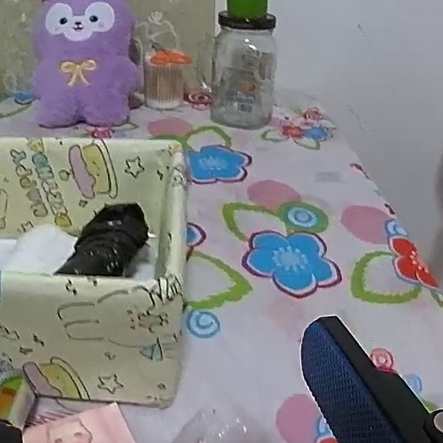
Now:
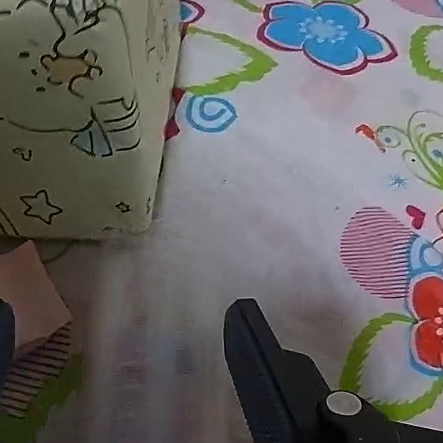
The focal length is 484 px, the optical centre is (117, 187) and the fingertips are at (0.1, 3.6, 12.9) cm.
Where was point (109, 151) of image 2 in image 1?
[161, 358]
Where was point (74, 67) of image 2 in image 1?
[154, 320]
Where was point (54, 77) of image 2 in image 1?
[142, 323]
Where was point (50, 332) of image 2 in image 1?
out of view
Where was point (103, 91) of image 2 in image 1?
[166, 331]
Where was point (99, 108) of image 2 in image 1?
[161, 338]
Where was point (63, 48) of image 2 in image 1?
[152, 311]
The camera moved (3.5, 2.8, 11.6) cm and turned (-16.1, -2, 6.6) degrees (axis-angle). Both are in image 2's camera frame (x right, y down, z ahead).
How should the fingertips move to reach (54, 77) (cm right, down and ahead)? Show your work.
Same point in image 1: (142, 323)
Lens distortion: too large to triangulate
Estimated depth ≈ 11.7 cm
Right of the camera = (x − centre x) × depth ÷ focal length = (54 − 117) × 11.7 ÷ 484 = -1.5 cm
Down from the camera = (y − centre y) × depth ÷ focal length = (77 − 187) × 11.7 ÷ 484 = -2.7 cm
From the fingertips = (right, down, depth) − fingertips = (-1.5, -2.7, 11.7) − (0.1, 3.6, 12.9) = (-1.6, -6.3, -1.2) cm
Would the fingertips close on that exact spot? no
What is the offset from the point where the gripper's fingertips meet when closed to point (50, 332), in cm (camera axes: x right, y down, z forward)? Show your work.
Same point in image 1: out of view, so can't triangulate
Estimated depth ≈ 14.7 cm
Right of the camera ≈ -2.1 cm
Down from the camera ≈ 4.6 cm
From the fingertips = (right, down, depth) − fingertips = (-2.1, 4.6, 14.7) − (0.1, 3.6, 12.9) = (-2.2, 1.0, 1.8) cm
Would the fingertips close on that exact spot? maybe
